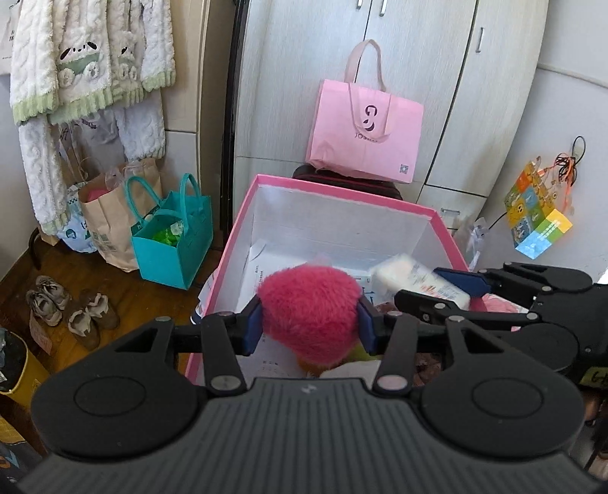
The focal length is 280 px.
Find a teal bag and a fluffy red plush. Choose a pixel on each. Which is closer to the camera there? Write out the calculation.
Teal bag: at (165, 265), depth ≈ 77.9 cm
Fluffy red plush: at (309, 304), depth ≈ 12.8 cm
Comparison: 12.8 < 77.9
Closer to the camera: fluffy red plush
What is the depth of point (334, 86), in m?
0.732
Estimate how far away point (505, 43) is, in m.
0.637
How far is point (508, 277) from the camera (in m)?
0.169
